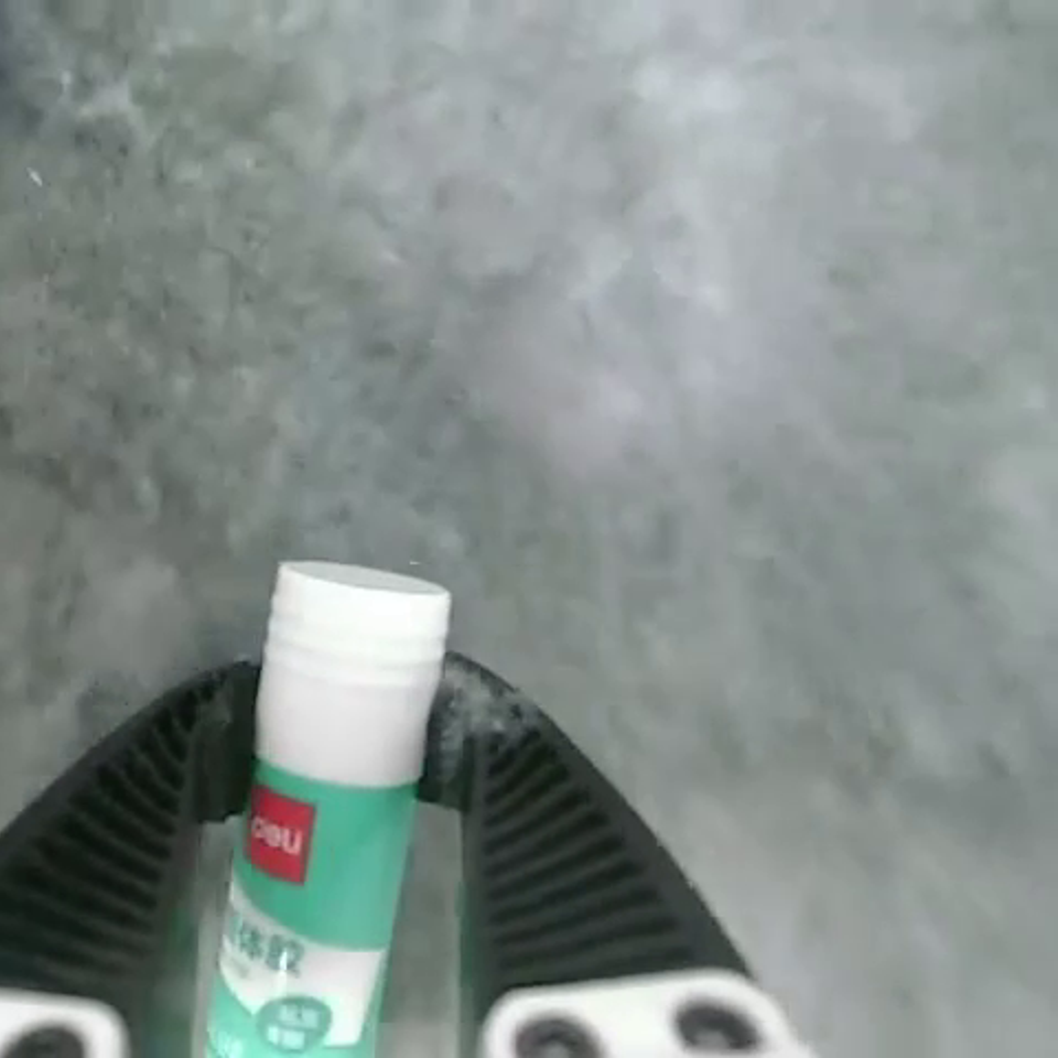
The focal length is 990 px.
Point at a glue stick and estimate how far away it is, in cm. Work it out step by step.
Position in the image: (353, 655)
Edge pixels: (247, 806), (408, 831)
Apparent size = √((408 - 247)² + (831 - 806)²) = 163 px
Physical size ≈ 1.9 cm
Depth = focal length · physical size / apparent size = 990 · 1.9 / 163 = 11.5 cm
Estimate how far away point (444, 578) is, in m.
0.137
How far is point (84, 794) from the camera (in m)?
0.101
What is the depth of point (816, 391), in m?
0.132
